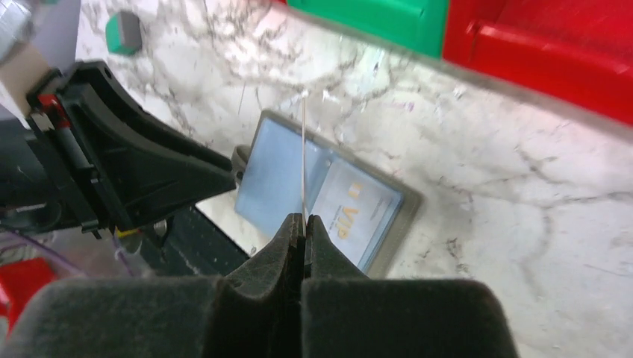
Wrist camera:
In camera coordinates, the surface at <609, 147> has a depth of 16.6 centimeters.
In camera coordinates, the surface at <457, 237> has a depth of 21.3 centimeters.
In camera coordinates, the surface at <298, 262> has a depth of 9.2 centimeters.
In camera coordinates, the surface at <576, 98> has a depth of 14.6 centimeters.
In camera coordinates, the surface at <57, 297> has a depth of 3.3 centimeters.
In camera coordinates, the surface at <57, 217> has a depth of 21.7 centimeters.
